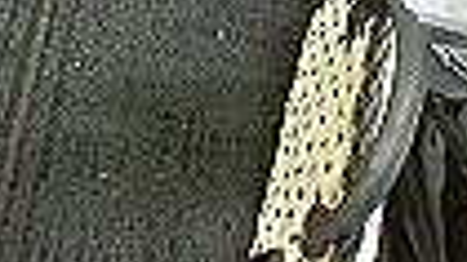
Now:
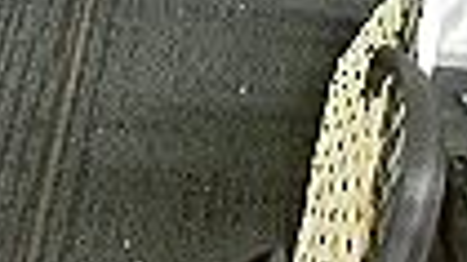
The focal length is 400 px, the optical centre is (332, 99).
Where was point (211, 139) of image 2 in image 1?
[189, 81]
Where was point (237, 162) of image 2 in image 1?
[215, 103]
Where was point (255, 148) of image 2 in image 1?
[232, 91]
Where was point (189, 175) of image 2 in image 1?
[166, 113]
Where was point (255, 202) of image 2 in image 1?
[230, 141]
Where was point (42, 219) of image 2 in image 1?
[15, 146]
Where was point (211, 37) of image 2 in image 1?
out of view
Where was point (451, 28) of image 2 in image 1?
out of view
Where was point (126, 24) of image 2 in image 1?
out of view
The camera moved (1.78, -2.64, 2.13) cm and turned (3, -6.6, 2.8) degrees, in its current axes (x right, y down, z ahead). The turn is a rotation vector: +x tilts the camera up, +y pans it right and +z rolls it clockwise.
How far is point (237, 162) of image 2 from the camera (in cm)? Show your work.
Same point in image 1: (215, 103)
Lens distortion: small
With the camera's turn undone = (215, 103) rotated by (-3, 6.6, -2.8) degrees = (264, 128)
Parallax in y = 128 - 162 = -34 px
Pixels from centre = 128 - 99 = 29 px
Depth = (focal length * move down - pixels from centre * move ahead) / parallax = (400 * (-2.64) - 29 * 2.13) / (-34) = (-1056 - 61.77) / (-34) = -1117.77 / (-34) = 32.9 cm
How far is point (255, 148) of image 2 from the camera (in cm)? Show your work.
Same point in image 1: (232, 91)
Lens distortion: small
With the camera's turn undone = (232, 91) rotated by (-3, 6.6, -2.8) degrees = (280, 116)
Parallax in y = 116 - 148 = -32 px
Pixels from centre = 116 - 99 = 17 px
Depth = (focal length * move down - pixels from centre * move ahead) / parallax = (400 * (-2.64) - 17 * 2.13) / (-32) = (-1056 - 36.21) / (-32) = -1092.21 / (-32) = 34.1 cm
